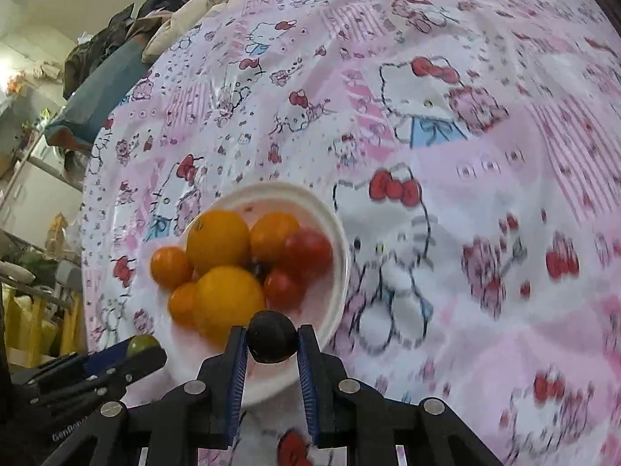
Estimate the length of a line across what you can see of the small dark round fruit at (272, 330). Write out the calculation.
Physical span: about 2.4 cm
Edges: (271, 311), (274, 363)
Span in the image = sqrt((274 - 271)^2 + (363 - 311)^2) = 52 px
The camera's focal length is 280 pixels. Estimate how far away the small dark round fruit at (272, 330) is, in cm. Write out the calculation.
Depth = focal length * physical span / span in the image = 280 * 2.4 / 52 = 12.9 cm
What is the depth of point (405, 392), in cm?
13.7
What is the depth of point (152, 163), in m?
0.408
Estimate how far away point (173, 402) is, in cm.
6.9
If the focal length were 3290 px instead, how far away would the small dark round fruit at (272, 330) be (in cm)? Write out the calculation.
Depth = focal length * physical span / span in the image = 3290 * 2.4 / 52 = 151.8 cm
